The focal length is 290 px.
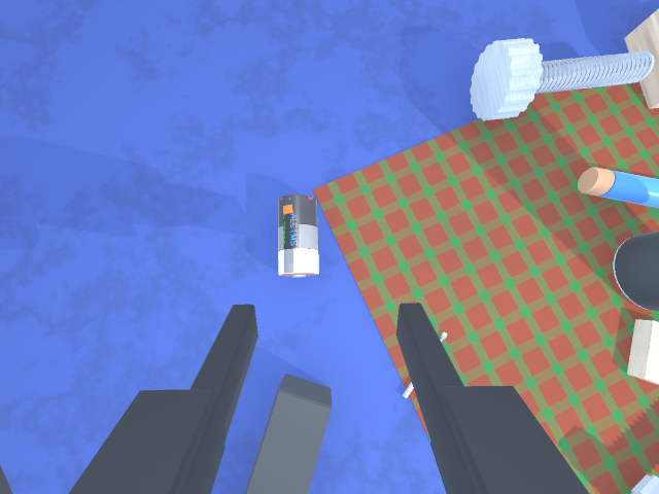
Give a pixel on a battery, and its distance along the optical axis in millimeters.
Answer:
[298,236], 178 millimeters

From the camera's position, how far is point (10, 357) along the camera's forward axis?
18.7cm

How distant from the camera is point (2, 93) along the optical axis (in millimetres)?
219

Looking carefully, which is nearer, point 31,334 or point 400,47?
point 31,334

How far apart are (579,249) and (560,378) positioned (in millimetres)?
90

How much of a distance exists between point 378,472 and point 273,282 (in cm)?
13.6

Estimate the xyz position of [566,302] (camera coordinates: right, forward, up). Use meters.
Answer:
(0.163, 0.200, -0.038)

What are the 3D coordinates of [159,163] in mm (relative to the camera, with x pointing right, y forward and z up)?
(-124, 212, 61)

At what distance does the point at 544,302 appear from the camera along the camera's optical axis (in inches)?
7.85

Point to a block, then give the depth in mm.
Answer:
(291, 438), 151 mm

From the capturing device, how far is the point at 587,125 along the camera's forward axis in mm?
224

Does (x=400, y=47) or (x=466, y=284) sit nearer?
(x=466, y=284)

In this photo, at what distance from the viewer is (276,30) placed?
23.4 cm

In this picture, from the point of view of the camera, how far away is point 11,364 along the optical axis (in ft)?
0.61

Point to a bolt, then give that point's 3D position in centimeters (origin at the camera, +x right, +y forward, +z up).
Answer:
[521,70], at (11.8, 17.8, 10.8)

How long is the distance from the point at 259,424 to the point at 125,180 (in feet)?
0.63

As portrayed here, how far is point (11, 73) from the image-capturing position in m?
0.22

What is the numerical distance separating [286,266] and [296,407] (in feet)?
0.25

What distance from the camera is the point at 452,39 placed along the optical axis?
0.773 ft
